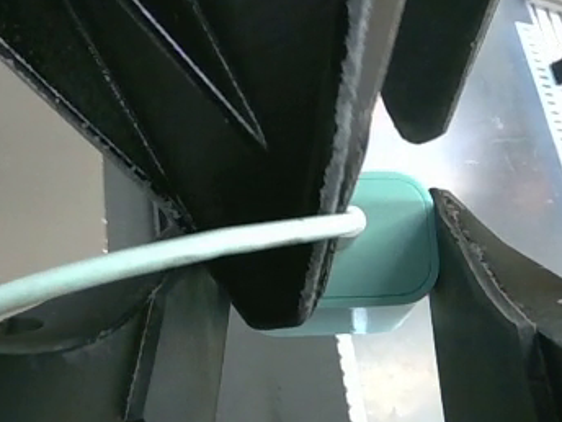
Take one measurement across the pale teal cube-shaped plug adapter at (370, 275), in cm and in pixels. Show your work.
Actual span ≈ 3.6 cm
Opposite edges: (338, 334), (422, 185)
Span in pixels = √((422 − 338)² + (334 − 185)²) = 171 px
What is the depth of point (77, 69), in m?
0.092
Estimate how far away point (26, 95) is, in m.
0.395
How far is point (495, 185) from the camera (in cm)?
62.9
